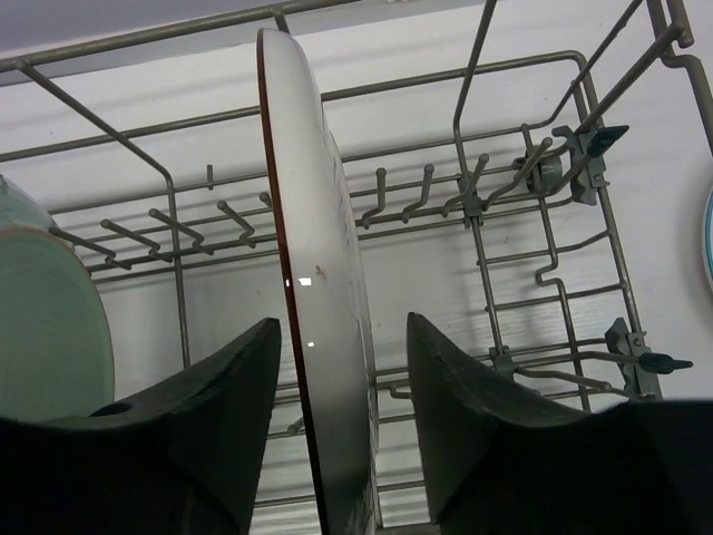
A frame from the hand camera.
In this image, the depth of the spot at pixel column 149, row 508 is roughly 0.061 m.
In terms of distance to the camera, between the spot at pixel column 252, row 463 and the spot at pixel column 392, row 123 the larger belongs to the spot at pixel column 392, row 123.
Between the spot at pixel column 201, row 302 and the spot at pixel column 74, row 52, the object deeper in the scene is the spot at pixel column 201, row 302.
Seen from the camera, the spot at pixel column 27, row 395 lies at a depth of 0.179 m.
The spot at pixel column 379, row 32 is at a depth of 0.348 m.
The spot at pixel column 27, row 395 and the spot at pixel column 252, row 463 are 0.131 m apart.
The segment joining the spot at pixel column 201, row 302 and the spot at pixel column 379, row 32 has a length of 0.252 m.
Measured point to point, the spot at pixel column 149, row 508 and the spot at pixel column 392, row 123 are 0.314 m apart.
